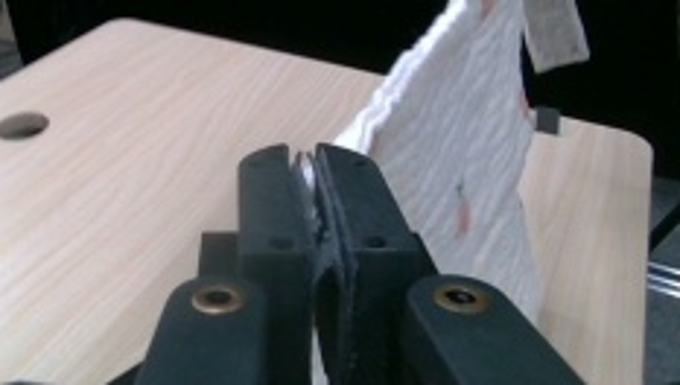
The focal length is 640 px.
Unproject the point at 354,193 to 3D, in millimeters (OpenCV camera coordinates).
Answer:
(2, 0, 95)

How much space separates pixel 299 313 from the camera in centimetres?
8.2

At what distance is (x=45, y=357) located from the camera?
14.16 inches

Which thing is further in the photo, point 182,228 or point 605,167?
point 605,167

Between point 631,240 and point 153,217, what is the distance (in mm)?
348

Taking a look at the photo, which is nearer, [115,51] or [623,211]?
[623,211]

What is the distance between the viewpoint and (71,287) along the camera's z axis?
404mm

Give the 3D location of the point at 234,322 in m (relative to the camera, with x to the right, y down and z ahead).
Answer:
(-0.012, 0.014, 0.069)

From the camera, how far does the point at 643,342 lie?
417mm

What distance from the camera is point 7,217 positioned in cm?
45.2

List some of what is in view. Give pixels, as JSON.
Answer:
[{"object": "cloth", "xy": [462, 121]}]

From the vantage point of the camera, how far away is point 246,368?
0.062 metres

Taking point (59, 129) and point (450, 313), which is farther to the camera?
point (59, 129)

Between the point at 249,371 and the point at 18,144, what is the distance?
543 millimetres

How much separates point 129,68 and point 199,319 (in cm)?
63.3

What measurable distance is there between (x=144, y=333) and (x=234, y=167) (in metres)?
0.182

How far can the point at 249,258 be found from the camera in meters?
0.080

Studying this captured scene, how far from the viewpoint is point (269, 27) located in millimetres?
1351
